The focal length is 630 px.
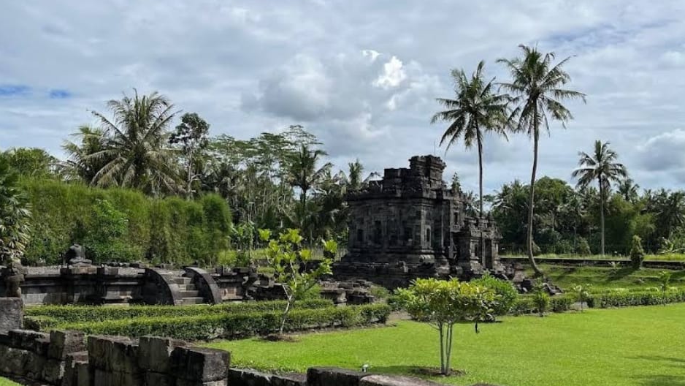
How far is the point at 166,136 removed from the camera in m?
34.3

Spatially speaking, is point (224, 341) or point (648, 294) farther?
point (648, 294)

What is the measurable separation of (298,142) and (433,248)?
81.1ft

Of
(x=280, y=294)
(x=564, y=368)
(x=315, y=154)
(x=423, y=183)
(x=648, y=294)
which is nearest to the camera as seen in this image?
(x=564, y=368)

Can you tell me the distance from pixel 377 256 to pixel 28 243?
62.3 ft

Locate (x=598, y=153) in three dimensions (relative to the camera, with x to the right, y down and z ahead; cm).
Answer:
(2237, -343, 5616)

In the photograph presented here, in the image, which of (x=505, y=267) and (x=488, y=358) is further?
(x=505, y=267)

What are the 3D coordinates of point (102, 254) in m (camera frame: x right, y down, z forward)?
(-9.07, 2.34, 23.64)

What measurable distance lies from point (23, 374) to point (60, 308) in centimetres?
455

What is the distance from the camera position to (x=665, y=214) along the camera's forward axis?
223ft

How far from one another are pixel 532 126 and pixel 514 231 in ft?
108

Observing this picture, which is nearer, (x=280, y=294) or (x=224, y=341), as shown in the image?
(x=224, y=341)

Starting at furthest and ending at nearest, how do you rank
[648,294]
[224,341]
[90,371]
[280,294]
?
[648,294], [280,294], [224,341], [90,371]

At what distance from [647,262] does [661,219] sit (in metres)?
27.5

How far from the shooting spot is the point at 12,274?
14139 mm

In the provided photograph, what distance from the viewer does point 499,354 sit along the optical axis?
1273cm

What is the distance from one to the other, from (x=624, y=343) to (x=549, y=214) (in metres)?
58.9

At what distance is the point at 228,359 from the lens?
669 centimetres

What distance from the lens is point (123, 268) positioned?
716 inches

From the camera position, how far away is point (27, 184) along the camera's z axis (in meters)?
22.3

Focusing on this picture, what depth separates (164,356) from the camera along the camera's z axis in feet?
22.8

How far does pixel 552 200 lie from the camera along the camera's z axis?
72.5m

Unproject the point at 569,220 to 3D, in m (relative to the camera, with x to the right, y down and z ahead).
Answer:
(25.48, 3.06, 72.00)
